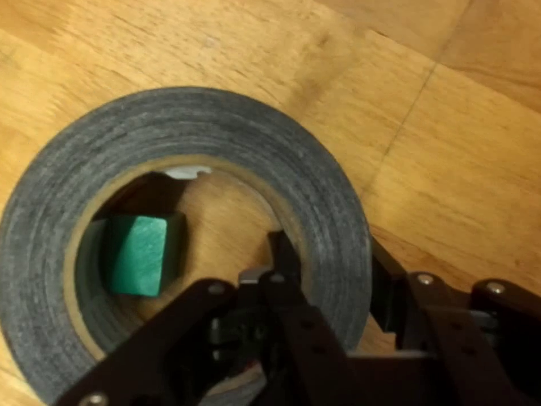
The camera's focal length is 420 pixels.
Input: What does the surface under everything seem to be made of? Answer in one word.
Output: Wood
Input: How far does the tape at 32,254 sit from the green block at 137,255? A rough figure will do.
Output: Approx. 38 mm
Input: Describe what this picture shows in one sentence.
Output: A black robotic gripper reaches over a roll of gray tape that has a green block inside its ring, all on a light brown tabletop.
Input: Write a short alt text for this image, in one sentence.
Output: A gripper above a tape roll with a green block in its center.
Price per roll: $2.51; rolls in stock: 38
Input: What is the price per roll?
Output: $2.51
